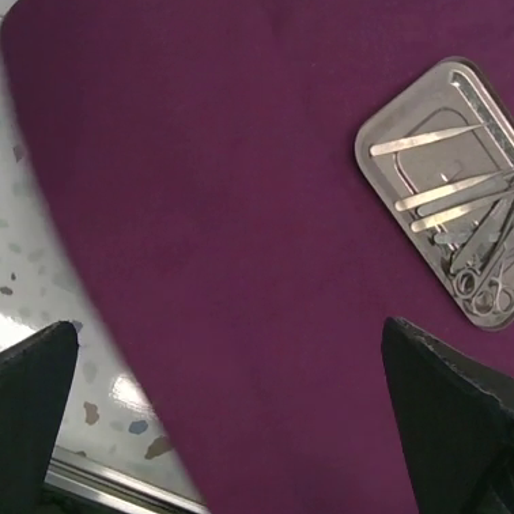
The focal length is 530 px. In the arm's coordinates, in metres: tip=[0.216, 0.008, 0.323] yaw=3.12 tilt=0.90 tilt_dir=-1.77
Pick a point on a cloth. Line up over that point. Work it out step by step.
Cloth: pixel (200, 68)
Spot straight below the gripper: (164, 280)
Error right in the picture ≈ 0.029 m
Error up in the picture ≈ 0.186 m
Picture right, in the arm's axes = (cos(yaw), sin(yaw)) = (cos(3.12), sin(3.12)) = (-1.000, 0.022)
Picture up, in the arm's axes = (-sin(yaw), cos(yaw)) = (-0.022, -1.000)
Move = error right × picture right + error up × picture up = 0.029 × (-1.000, 0.022) + 0.186 × (-0.022, -1.000) = (-0.033, -0.185) m
Target = tip + move = (0.216, 0.008) + (-0.033, -0.185) = (0.183, -0.177) m
Distance to move = √((-0.033)² + (-0.185)²) = 0.188 m
Lined up to begin with (within 0.02 m)? 0.188 ≥ 0.02, so no
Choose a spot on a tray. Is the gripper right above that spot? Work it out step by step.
Tray: pixel (445, 157)
Spot straight below the gripper: (164, 280)
Error right in the picture ≈ 0.268 m
Error up in the picture ≈ 0.119 m
Picture right, in the arm's axes = (cos(yaw), sin(yaw)) = (cos(3.12), sin(3.12)) = (-1.000, 0.022)
Picture up, in the arm's axes = (-sin(yaw), cos(yaw)) = (-0.022, -1.000)
Move = error right × picture right + error up × picture up = 0.268 × (-1.000, 0.022) + 0.119 × (-0.022, -1.000) = (-0.271, -0.113) m
Target = tip + move = (0.216, 0.008) + (-0.271, -0.113) = (-0.055, -0.105) m
Distance to move = √((-0.271)² + (-0.113)²) = 0.294 m
Lined up (within 0.02 m)? 0.294 ≥ 0.02, so no
